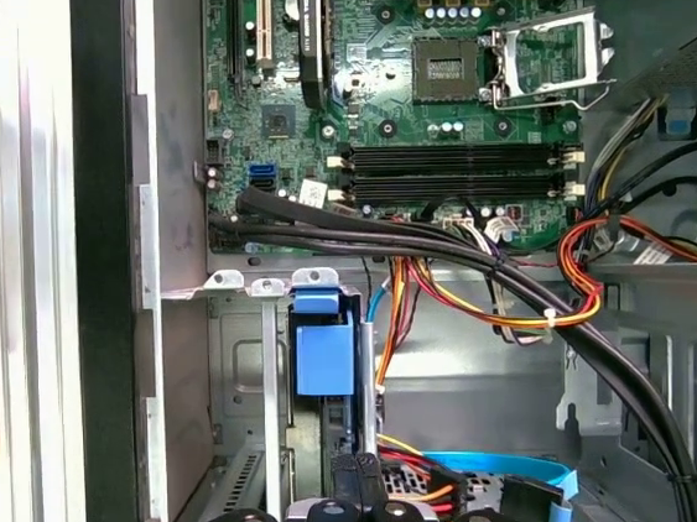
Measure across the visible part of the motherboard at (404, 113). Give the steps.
True size ≈ 24.3 cm
Edges: (207, 113), (578, 113)
Apparent size = 578 - 207 = 371 px
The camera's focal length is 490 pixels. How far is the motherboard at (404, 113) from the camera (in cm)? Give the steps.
Depth = focal length * true size / apparent size = 490 * 24.3 / 371 = 32.1 cm
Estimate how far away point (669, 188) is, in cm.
32.4
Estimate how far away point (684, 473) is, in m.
0.20
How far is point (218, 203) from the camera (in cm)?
32.4
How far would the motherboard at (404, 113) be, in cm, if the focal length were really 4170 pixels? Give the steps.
Depth = focal length * true size / apparent size = 4170 * 24.3 / 371 = 273.1 cm
